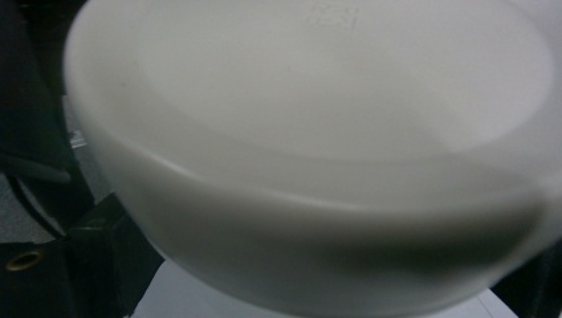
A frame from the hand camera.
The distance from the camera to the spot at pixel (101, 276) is 61 mm.
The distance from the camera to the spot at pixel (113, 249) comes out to 61 mm.
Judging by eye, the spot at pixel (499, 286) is 74 mm from the camera.
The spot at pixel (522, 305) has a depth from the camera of 67 mm.
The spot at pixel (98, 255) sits 60 mm from the camera.
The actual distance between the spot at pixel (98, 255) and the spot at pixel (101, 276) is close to 5 mm.
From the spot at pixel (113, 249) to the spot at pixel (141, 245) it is 11 mm.
